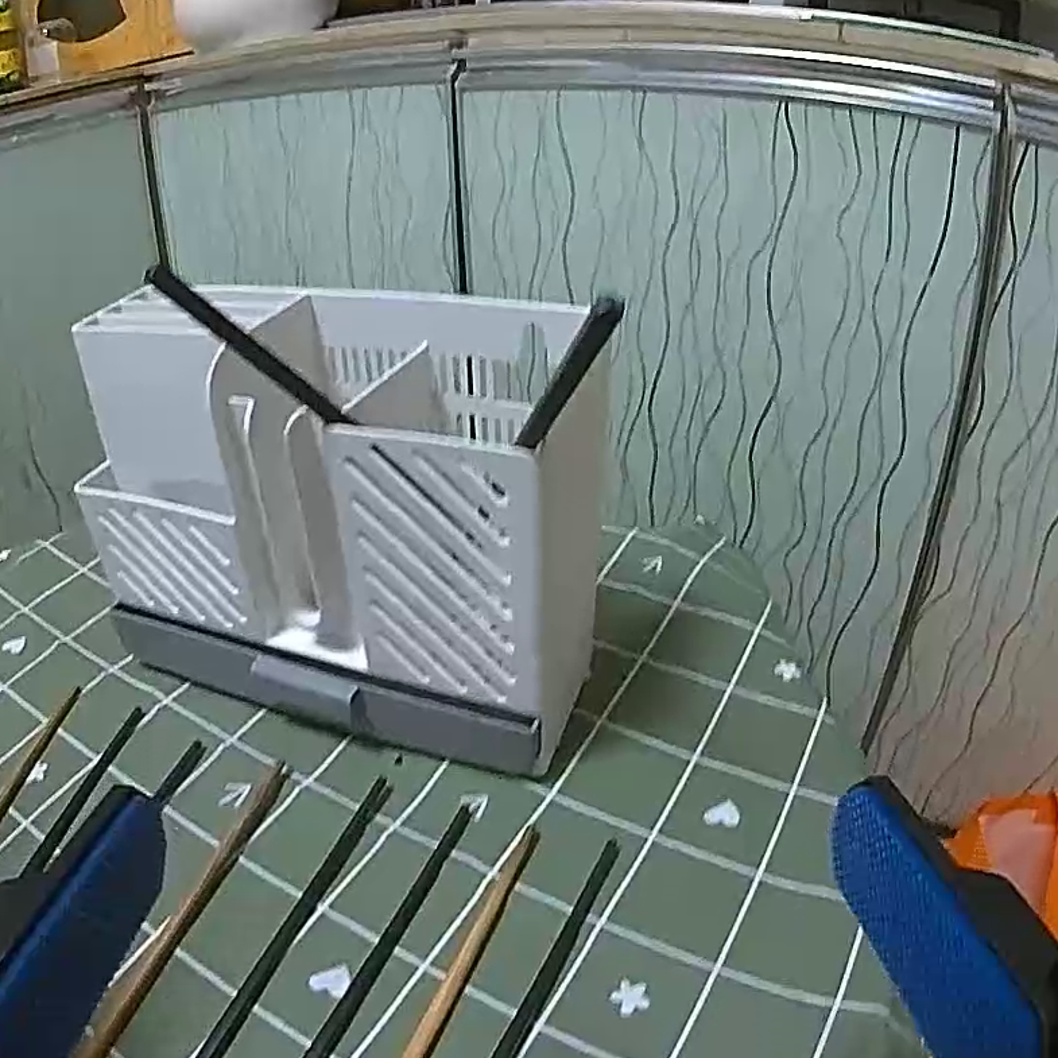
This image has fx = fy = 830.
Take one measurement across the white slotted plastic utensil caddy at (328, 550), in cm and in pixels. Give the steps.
Physical size ≈ 18.7 cm
Edges: (316, 716), (348, 291)
Apparent size = √((348 - 316)² + (716 - 291)²) = 426 px
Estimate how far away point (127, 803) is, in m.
0.098
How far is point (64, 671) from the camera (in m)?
0.419
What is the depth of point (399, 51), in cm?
63.5
